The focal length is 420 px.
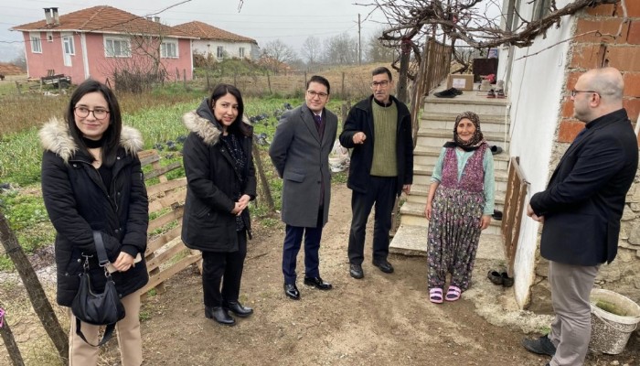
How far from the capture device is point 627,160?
2.16 metres

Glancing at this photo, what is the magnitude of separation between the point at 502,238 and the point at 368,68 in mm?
27695

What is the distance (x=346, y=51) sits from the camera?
49688 mm

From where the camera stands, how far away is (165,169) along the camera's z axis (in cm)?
418

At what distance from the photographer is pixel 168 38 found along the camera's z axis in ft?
98.8

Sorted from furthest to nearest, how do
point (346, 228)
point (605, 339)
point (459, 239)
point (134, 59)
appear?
1. point (134, 59)
2. point (346, 228)
3. point (459, 239)
4. point (605, 339)

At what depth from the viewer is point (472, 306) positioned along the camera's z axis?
11.5 ft

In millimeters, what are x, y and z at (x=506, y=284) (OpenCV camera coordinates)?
(1630, 885, 3719)

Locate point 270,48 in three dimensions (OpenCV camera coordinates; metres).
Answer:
(-4.75, -12.77, 40.47)

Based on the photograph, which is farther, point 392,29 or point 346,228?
point 346,228

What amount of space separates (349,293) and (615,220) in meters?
2.11

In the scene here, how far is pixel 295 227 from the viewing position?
349 cm

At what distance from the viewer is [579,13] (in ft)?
8.69

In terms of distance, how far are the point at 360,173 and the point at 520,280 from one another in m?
1.57

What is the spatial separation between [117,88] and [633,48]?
19932 millimetres

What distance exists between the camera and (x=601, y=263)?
2377 mm

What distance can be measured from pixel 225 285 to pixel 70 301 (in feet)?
4.14

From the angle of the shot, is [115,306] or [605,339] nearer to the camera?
[115,306]

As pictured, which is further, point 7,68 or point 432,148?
point 7,68

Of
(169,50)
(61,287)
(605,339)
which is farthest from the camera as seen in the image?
(169,50)

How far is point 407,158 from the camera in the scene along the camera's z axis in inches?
153

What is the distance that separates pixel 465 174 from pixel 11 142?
10.2 meters

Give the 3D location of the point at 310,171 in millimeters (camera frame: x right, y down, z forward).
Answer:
(-77, -91, 3395)
